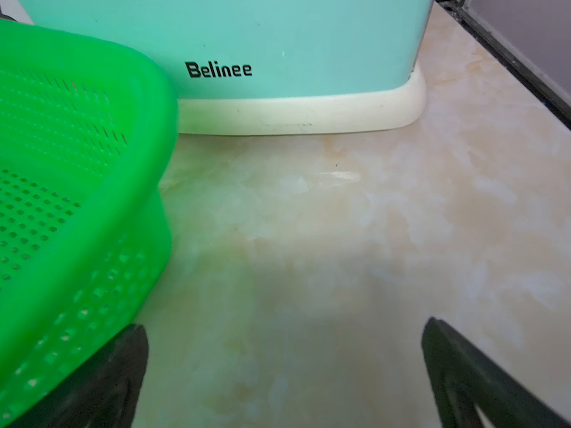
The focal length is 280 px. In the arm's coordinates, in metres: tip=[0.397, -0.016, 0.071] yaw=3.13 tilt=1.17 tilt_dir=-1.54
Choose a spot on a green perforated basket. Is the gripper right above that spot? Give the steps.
Green perforated basket: pixel (32, 116)
Where the gripper would land: (296, 369)
Error right in the picture: about -0.165 m
Error up in the picture: about 0.124 m
Picture right, in the arm's axes = (cos(yaw), sin(yaw)) = (cos(3.13), sin(3.13)) = (-1.000, 0.012)
Picture up, in the arm's axes = (-sin(yaw), cos(yaw)) = (-0.012, -1.000)
Move = error right * picture right + error up * picture up = -0.165 * (-1.000, 0.012) + 0.124 * (-0.012, -1.000) = (0.164, -0.126) m
Target = tip + move = (0.397, -0.016) + (0.164, -0.126) = (0.561, -0.142) m
Distance to move = sqrt(0.164^2 + (-0.126)^2) = 0.207 m
Lined up (within 0.02 m)? 0.207 >= 0.02, so no
